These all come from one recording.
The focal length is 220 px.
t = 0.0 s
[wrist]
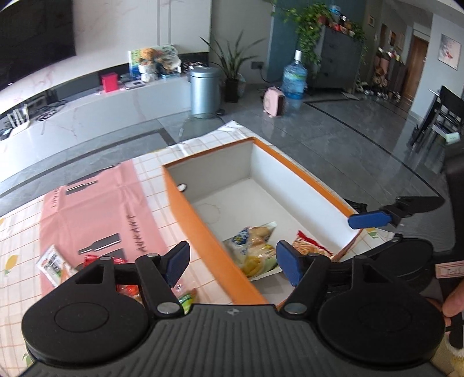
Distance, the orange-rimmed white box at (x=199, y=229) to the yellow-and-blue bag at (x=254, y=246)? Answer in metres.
0.08
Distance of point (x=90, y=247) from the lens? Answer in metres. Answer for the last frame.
0.35
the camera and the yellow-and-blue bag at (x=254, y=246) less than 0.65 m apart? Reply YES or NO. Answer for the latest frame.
YES
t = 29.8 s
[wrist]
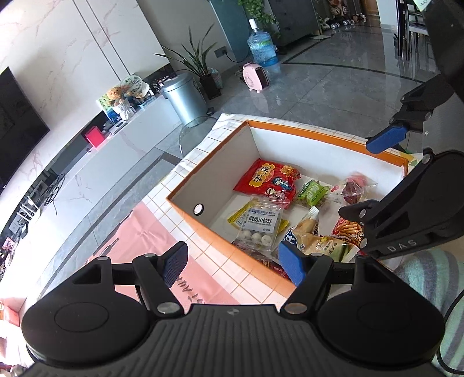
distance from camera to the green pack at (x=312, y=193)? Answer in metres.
0.30
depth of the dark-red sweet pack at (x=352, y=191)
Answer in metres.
0.28
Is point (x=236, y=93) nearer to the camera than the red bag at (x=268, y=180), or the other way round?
red bag at (x=268, y=180)
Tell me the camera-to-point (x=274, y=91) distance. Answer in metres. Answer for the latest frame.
1.59
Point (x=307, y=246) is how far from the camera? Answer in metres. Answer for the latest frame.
0.23
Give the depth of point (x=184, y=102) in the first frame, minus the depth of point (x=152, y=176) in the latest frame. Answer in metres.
0.30
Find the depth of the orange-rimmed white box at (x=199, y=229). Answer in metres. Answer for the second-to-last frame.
0.29
